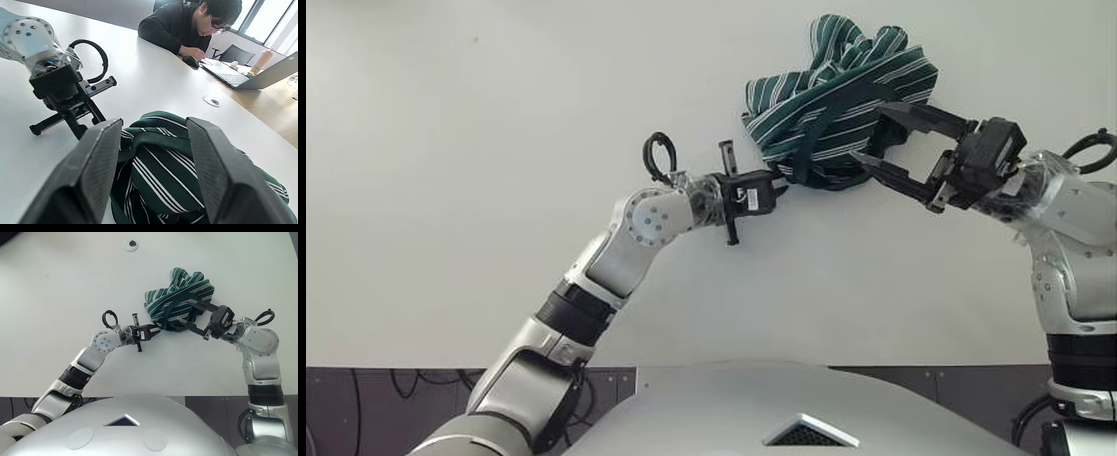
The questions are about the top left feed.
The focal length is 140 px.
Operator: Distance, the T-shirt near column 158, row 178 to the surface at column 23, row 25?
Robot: 26 cm.
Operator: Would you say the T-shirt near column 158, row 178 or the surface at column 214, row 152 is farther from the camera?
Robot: The T-shirt near column 158, row 178.
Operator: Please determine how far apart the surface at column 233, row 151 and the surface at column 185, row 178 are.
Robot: 9 cm.
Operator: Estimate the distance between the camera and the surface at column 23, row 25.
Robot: 18 cm.
